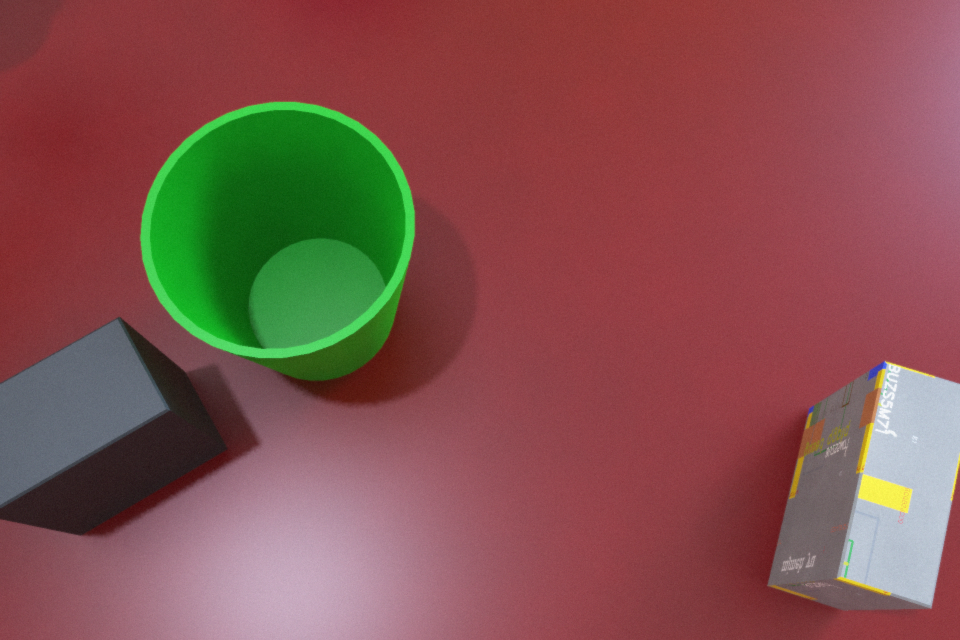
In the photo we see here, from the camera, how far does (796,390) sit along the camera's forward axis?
0.416m

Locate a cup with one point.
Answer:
(282,238)

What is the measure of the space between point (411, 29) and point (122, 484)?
23.1 cm

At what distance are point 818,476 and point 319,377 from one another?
190mm

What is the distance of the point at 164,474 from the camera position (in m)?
0.390

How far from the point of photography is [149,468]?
37.3cm

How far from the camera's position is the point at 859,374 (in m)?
0.418

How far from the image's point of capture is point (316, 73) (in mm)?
455

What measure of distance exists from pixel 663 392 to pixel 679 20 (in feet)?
0.559

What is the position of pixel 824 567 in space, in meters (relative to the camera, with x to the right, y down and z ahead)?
(0.111, 0.080, 0.333)

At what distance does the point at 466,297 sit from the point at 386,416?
0.059 meters

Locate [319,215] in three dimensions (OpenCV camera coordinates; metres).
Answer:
(-0.064, -0.042, 0.412)

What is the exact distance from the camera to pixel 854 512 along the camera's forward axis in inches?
12.71

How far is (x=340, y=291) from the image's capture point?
0.423 metres

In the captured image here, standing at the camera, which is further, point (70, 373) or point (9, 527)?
point (9, 527)

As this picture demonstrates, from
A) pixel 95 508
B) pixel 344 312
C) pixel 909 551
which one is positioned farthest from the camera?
pixel 344 312

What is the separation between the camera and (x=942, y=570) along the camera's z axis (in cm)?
39.7

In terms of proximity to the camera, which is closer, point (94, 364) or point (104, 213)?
point (94, 364)
